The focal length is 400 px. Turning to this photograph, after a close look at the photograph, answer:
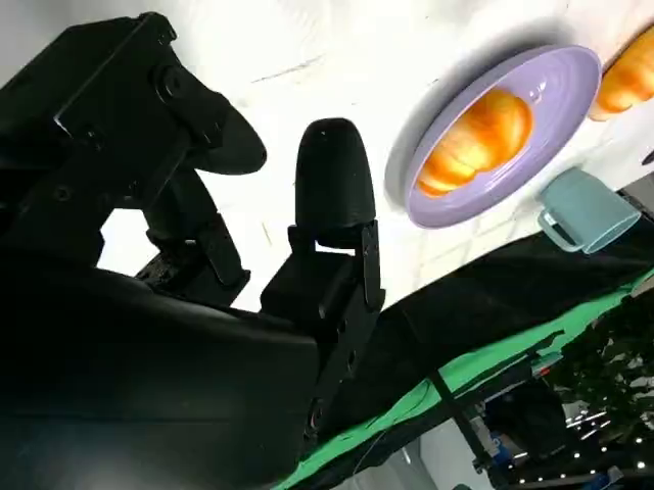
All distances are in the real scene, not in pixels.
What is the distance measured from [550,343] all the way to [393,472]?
0.736 metres

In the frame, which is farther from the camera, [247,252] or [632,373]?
[632,373]

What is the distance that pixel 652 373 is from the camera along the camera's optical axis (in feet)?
10.283

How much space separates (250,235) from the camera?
322 mm

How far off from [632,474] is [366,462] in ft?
17.937

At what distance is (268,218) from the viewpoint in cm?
31.5

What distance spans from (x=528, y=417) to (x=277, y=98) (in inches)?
118.61

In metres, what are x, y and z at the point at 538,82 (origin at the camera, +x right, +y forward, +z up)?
(0.177, 0.333, 0.141)

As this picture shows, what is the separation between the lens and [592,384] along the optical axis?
3.248 meters

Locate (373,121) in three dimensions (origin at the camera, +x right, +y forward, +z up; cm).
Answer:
(3.3, 28.7, 9.1)

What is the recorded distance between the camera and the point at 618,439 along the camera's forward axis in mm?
4377

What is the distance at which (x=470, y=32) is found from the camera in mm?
265

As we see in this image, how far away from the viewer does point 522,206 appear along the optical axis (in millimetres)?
544

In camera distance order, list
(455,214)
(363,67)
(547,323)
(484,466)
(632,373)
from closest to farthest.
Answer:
(363,67) < (455,214) < (484,466) < (547,323) < (632,373)

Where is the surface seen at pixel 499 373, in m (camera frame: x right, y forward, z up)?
(0.497, 1.151, -0.360)

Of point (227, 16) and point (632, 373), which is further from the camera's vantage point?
point (632, 373)

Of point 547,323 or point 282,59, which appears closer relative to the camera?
point 282,59

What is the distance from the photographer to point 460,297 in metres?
0.906

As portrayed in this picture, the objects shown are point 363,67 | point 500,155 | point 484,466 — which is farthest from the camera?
point 484,466

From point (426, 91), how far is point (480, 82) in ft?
0.123

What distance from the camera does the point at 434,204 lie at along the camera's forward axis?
15.65 inches

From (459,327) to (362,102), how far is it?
0.700 meters

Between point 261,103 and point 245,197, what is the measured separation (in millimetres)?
74
